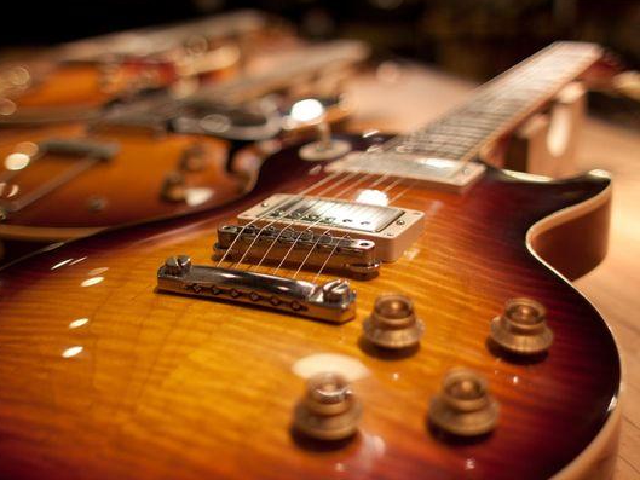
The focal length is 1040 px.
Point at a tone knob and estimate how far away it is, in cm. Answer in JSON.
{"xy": [463, 405], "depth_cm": 40.2}
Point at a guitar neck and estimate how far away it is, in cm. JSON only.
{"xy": [502, 103], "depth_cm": 77.9}
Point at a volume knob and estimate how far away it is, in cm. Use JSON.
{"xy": [328, 409], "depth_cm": 40.1}
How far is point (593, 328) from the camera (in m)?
0.463
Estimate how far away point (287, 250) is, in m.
0.523
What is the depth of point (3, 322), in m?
0.498
